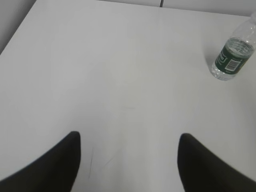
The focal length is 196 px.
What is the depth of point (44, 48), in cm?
49.4
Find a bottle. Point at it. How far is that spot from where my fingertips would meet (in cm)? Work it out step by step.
Where the fingertips would meet: at (131, 141), depth ~ 12.0 cm
Bottle: at (234, 54), depth ~ 41.6 cm
Ahead = object depth - fingertip depth = 41.6 - 12.0 = 29.6 cm
Right of the fingertips ~ 22.1 cm
Down from the fingertips ~ -10.5 cm
Straight-line distance = sqrt(ahead**2 + right**2 + down**2) = sqrt(29.6**2 + 22.1**2 + (-10.5)**2) = 38.4 cm
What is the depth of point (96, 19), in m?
0.59
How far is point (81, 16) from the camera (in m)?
0.59
